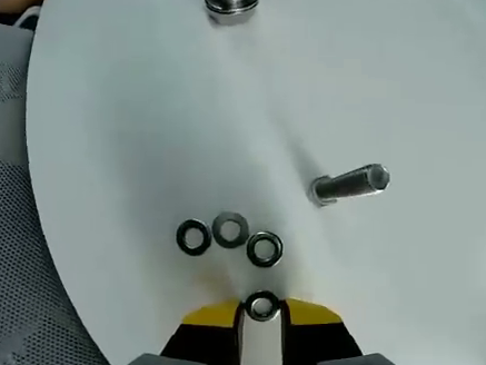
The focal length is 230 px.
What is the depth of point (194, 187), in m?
0.132
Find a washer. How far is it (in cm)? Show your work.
Location: (228, 216)
Edges: (212, 229), (248, 229)
Size in the image = 248 - 212 = 36 px
Physical size ≈ 2.0 cm
Depth = focal length * physical size / size in the image = 230 * 2.0 / 36 = 12.8 cm
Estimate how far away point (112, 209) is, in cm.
13.1
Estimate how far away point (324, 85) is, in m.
0.133
